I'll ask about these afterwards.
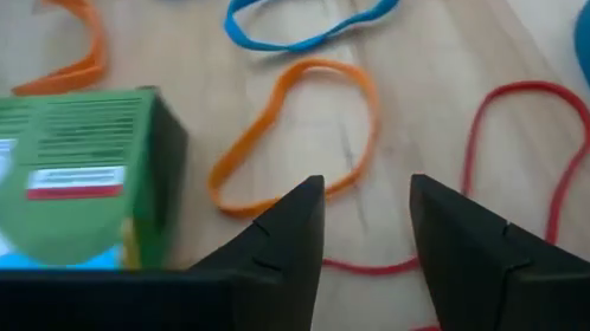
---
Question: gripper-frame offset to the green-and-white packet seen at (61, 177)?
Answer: That's 8.0 centimetres left, 0.9 centimetres up and 1.1 centimetres back.

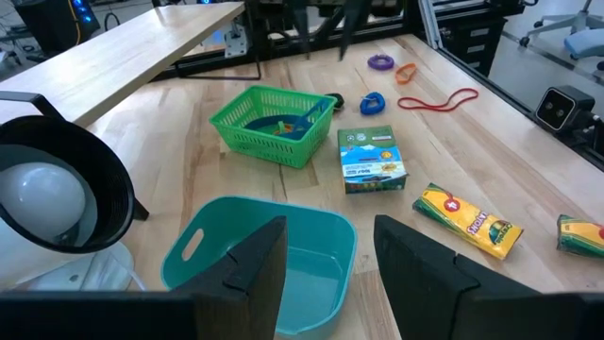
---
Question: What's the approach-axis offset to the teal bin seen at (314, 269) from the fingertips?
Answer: Roughly 15.0 centimetres ahead of the tips.

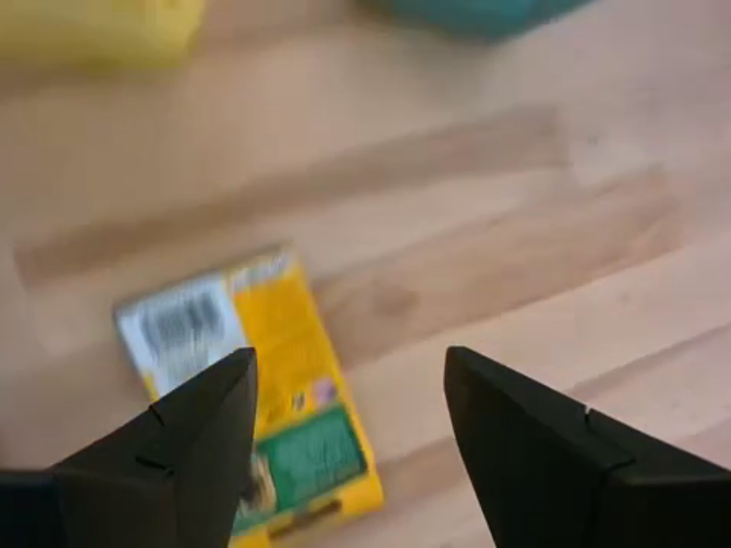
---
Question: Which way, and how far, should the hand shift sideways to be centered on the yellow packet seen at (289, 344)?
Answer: I'd say 1.8 centimetres left.

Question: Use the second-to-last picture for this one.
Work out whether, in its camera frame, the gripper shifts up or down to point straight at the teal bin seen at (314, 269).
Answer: Needs to go down.

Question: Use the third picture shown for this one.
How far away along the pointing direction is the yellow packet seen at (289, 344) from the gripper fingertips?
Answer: 7.6 centimetres along the approach axis.

